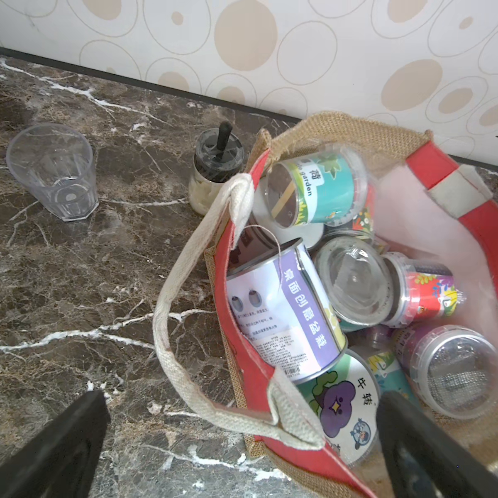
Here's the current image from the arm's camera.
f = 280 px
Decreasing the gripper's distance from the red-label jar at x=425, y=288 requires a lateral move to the right.
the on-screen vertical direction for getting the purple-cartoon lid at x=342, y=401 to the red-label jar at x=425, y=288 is up
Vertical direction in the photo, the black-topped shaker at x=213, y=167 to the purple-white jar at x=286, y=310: down.
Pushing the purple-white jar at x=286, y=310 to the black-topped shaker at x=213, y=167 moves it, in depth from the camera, farther
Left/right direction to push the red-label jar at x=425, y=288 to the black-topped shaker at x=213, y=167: left.
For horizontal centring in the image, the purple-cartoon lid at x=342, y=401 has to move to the left.
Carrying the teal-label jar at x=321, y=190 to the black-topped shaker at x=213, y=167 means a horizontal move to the left in the frame.
